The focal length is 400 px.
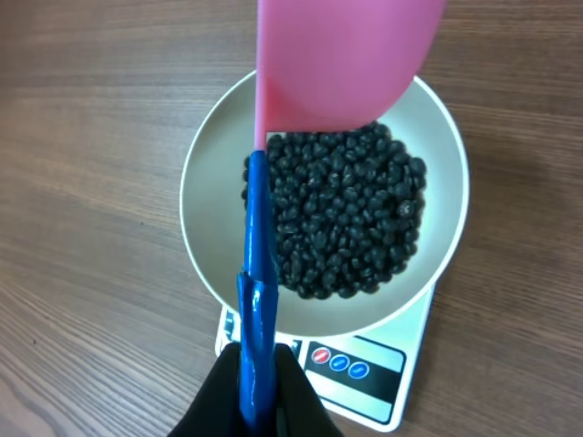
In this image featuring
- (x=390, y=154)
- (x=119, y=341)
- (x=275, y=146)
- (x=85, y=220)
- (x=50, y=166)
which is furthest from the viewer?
(x=50, y=166)

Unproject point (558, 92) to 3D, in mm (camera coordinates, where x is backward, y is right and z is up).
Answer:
(-280, 180, 85)

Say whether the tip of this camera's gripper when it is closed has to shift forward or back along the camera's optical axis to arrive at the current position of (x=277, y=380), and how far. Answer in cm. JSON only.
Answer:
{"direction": "back", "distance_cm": 2.3}

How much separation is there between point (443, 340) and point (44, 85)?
52.0cm

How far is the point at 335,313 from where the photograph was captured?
245mm

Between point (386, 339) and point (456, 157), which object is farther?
point (386, 339)

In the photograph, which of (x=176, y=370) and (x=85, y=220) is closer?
(x=176, y=370)

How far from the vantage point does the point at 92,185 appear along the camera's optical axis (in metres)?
0.420

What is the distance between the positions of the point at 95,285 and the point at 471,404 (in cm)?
36.0

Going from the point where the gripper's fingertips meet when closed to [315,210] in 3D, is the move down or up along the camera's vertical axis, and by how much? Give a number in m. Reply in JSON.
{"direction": "up", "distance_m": 0.040}

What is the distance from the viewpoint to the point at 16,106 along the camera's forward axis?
0.482 m

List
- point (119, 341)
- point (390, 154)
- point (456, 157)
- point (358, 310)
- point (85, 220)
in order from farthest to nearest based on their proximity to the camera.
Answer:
1. point (85, 220)
2. point (119, 341)
3. point (390, 154)
4. point (358, 310)
5. point (456, 157)

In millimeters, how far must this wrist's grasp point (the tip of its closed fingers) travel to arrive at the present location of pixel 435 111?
168

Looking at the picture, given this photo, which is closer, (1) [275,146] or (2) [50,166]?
(1) [275,146]

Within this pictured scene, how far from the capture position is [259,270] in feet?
0.231

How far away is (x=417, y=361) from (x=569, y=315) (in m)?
0.099

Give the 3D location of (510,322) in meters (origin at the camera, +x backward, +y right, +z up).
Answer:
(-0.276, 0.147, -0.070)

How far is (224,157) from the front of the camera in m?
0.275

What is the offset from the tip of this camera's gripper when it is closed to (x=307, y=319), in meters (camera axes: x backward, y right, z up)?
(-0.146, 0.017, -0.027)

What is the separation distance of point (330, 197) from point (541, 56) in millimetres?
179

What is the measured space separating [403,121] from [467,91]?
81mm

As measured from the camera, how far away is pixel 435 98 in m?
0.205

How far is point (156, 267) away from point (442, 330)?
259mm

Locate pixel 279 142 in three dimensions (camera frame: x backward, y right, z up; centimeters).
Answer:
(-28.7, -0.9, 5.5)

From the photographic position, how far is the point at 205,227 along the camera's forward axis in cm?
26.4

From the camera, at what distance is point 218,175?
0.276 metres

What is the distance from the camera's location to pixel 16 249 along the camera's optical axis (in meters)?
0.454
